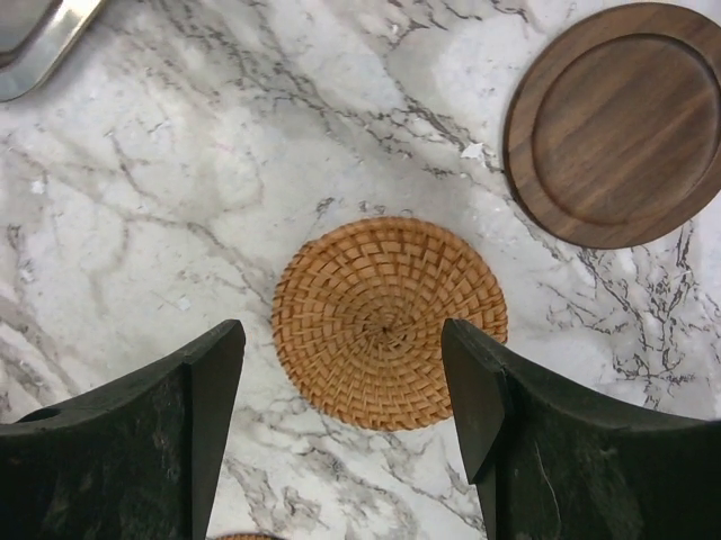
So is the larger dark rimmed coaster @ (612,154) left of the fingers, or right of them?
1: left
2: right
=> 2
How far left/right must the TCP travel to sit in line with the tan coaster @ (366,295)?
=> right: 9mm
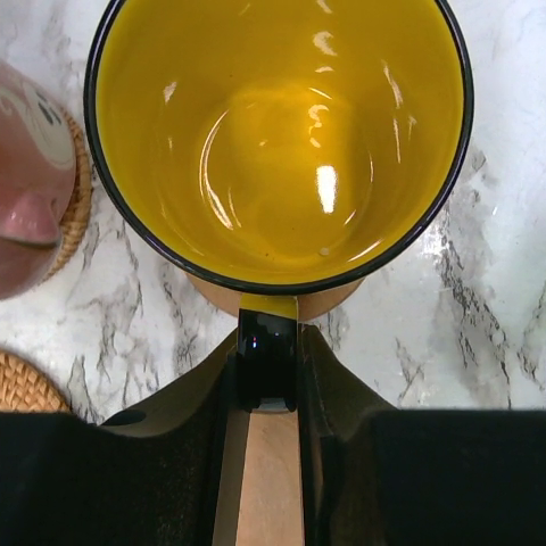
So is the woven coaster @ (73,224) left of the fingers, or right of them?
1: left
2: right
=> 1
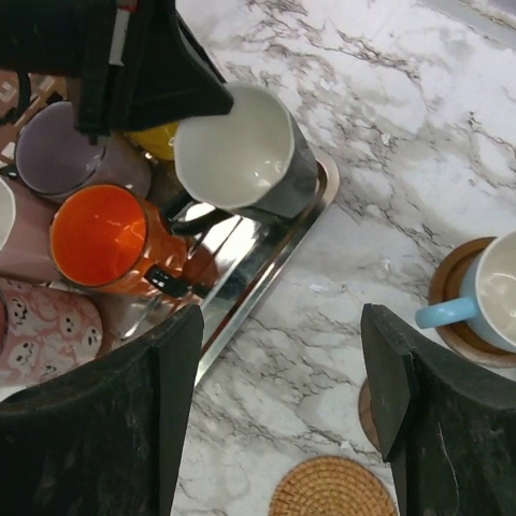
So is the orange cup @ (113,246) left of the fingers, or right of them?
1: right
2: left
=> 2
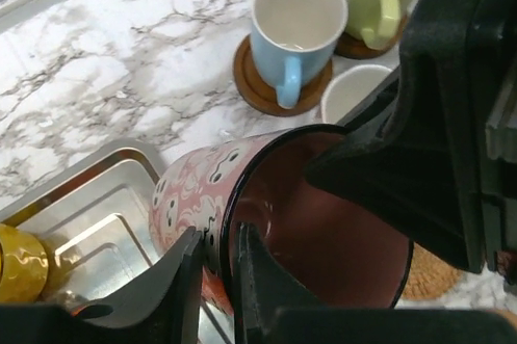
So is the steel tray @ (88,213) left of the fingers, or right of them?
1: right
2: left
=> 2
